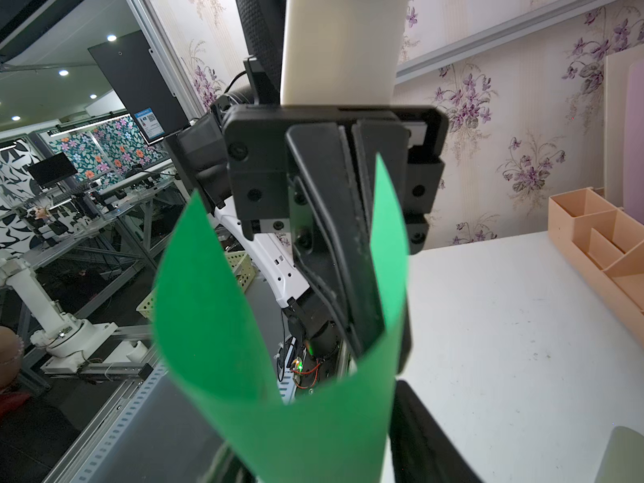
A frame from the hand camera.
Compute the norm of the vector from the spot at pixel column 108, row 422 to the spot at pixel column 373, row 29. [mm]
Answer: Roughly 819 mm in a straight line.
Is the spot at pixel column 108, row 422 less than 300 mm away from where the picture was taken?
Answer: no
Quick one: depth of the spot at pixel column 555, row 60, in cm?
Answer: The spot at pixel column 555, row 60 sits about 49.2 cm away.
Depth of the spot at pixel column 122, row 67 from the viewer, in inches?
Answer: 27.0 in from the camera.
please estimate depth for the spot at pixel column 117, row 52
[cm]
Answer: The spot at pixel column 117, row 52 sits about 67.0 cm away.
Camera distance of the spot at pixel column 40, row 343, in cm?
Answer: Its depth is about 75.4 cm.
